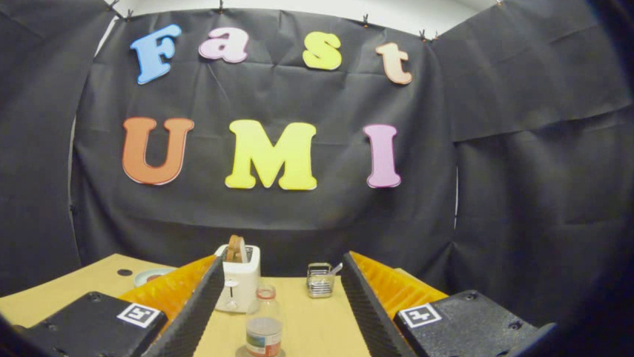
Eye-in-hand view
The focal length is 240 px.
How far from the small metallic container near x=319, y=280 is the white toaster near x=238, y=286?
A. 9.3 in B. 1.0 in C. 2.2 in D. 4.5 in
A.
Relative to the camera, is the small metallic container near x=319, y=280 farther off than pixel x=357, y=70?
A. No B. Yes
A.
What's the distance to the white toaster near x=238, y=286 from the camera position?
A. 27.9 in B. 19.0 in
B.
Please report the distance between the lens and pixel x=426, y=295.
A. 3.7 in B. 2.3 in
A.
Looking at this photo, what's the depth of pixel x=108, y=30?
A. 38.9 in B. 26.5 in
B.
Camera distance of pixel x=438, y=173?
A. 40.9 in B. 73.7 in
A.
Determine whether pixel x=261, y=145 or pixel x=421, y=64 is closer to the camera.
A. pixel x=421, y=64 B. pixel x=261, y=145
B.
does pixel x=455, y=277 exceed 80 in in distance from the camera
A. Yes B. No
B.
